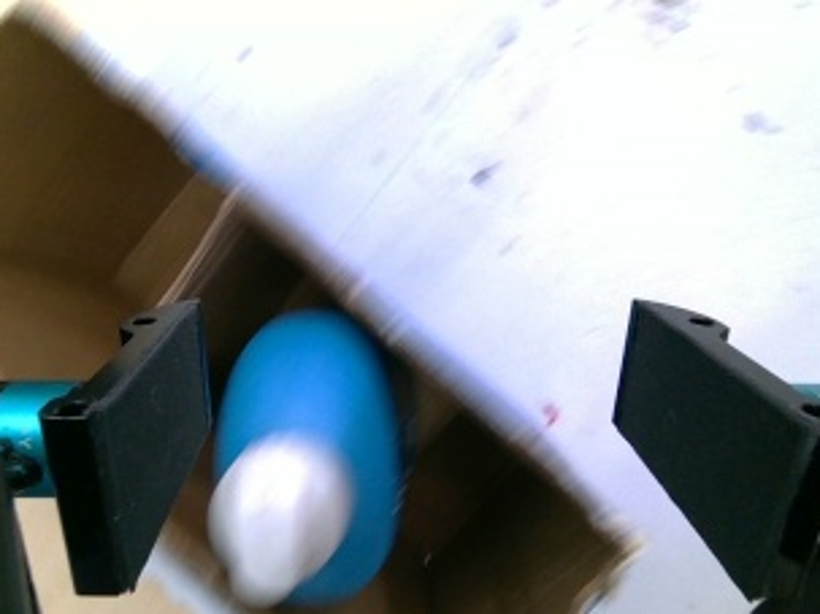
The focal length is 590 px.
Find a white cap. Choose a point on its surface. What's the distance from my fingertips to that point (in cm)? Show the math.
Where the fingertips would meet: pixel (413, 363), depth ≈ 11.4 cm
White cap: pixel (285, 493), depth ≈ 13.6 cm
Forward = object depth - fingertip depth = 13.6 - 11.4 = 2.2 cm
Right of the fingertips ≈ -2.7 cm
Down from the fingertips ≈ 3.2 cm
Total distance = √(forward² + right² + down²) = √(2.2² + (-2.7)² + 3.2²) = 4.7 cm
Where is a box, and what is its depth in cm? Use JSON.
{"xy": [41, 223], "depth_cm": 26.7}
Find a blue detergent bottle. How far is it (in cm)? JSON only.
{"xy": [309, 442], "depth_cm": 14.9}
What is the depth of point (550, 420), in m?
0.321
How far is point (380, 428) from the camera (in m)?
0.170
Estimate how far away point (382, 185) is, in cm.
33.3
